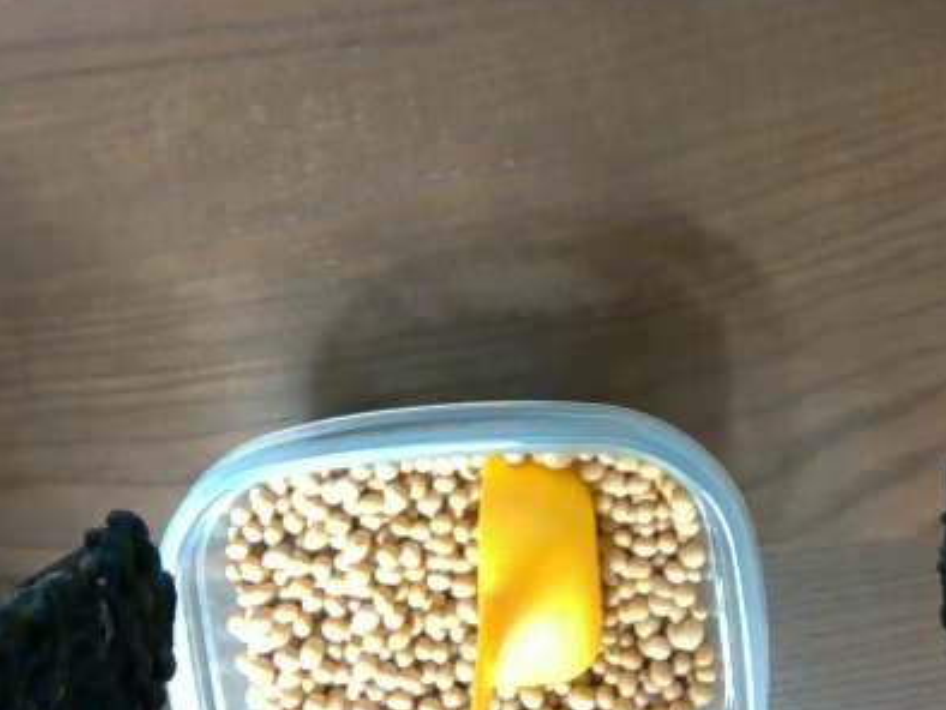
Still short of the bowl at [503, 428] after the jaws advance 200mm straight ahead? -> Nope.
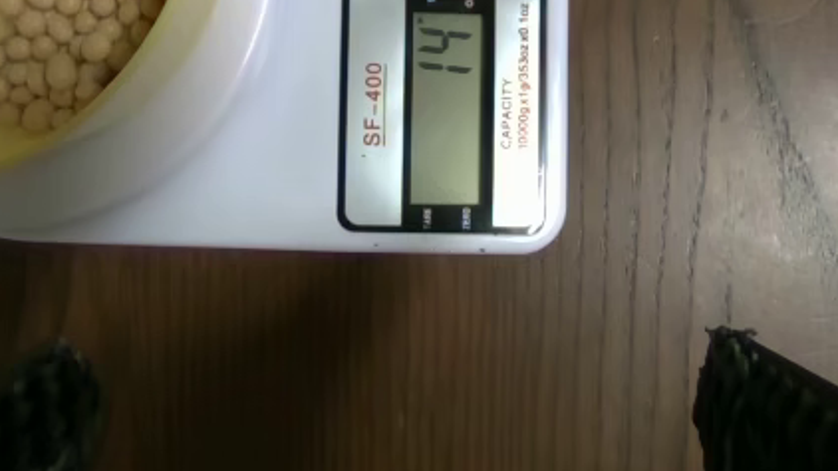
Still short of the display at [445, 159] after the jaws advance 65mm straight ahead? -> Yep.
